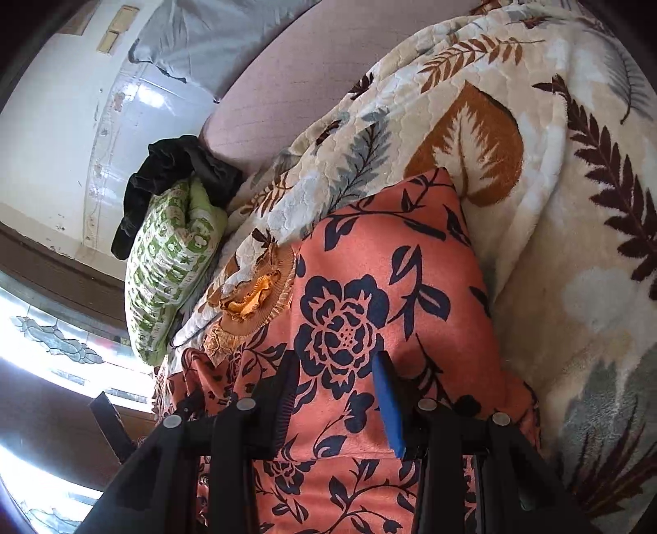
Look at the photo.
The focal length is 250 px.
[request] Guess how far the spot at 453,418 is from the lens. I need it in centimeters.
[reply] around 7 cm
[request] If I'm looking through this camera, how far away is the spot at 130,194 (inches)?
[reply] around 18 in
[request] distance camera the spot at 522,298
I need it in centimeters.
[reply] around 11 cm
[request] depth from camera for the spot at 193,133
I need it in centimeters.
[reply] around 57 cm
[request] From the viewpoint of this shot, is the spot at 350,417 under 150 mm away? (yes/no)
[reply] yes
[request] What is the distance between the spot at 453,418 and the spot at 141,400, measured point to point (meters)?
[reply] around 1.22 m
